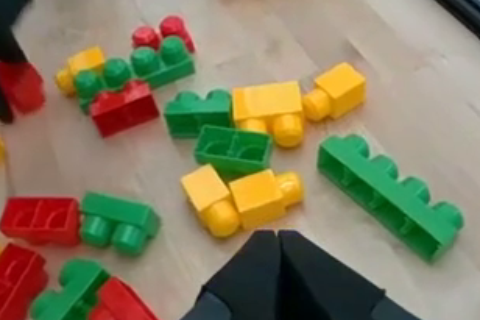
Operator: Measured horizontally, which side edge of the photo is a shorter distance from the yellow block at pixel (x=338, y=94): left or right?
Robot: Right.
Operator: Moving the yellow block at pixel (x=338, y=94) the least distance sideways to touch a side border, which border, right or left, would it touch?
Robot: Right.
